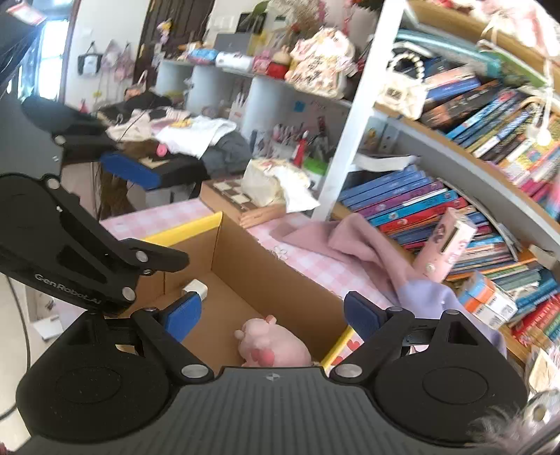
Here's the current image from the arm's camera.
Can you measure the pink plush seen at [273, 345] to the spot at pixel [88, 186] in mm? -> around 2119 mm
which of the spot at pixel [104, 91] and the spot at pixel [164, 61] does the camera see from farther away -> the spot at pixel [104, 91]
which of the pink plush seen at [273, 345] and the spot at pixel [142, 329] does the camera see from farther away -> the pink plush seen at [273, 345]
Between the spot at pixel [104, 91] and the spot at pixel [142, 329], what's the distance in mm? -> around 2667 mm
